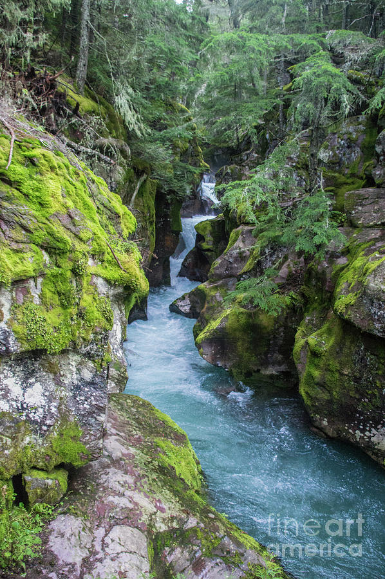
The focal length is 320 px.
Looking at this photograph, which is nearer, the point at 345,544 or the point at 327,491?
the point at 345,544

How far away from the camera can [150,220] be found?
46.4 ft

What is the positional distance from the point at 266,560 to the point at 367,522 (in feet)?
7.34

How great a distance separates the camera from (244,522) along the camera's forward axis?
16.0ft

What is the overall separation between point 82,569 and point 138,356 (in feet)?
28.5

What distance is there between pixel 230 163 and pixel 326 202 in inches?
597

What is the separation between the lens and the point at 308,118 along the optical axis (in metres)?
13.1

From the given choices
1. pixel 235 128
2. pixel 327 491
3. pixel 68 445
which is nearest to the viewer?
pixel 68 445

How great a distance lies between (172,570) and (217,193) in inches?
720

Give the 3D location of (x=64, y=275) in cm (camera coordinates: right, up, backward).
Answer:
(-132, 15, -329)

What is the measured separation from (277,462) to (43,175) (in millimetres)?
6298

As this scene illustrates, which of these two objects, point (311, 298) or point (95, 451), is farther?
point (311, 298)

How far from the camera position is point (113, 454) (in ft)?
12.6

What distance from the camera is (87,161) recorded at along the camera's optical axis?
7.85 metres

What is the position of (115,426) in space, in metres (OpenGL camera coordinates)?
(-1.05, -1.88, -4.40)

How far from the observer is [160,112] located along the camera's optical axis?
12.8 m

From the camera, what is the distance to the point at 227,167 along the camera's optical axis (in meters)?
17.6

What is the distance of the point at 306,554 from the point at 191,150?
18412mm

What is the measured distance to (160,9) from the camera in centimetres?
1188

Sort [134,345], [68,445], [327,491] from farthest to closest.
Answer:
[134,345] > [327,491] > [68,445]

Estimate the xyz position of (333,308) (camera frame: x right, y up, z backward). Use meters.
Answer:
(2.91, -0.39, -6.62)

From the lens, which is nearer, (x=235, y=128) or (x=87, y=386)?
(x=87, y=386)

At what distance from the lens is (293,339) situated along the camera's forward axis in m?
8.41
